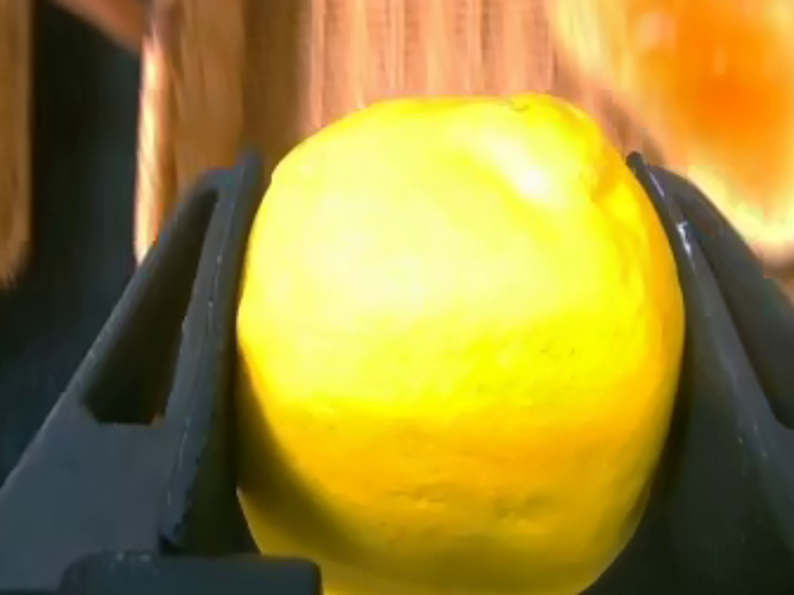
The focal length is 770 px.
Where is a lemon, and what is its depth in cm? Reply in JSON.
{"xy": [461, 310], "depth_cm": 8.9}
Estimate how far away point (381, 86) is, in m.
0.284
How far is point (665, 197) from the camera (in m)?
0.118
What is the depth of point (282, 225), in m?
0.104
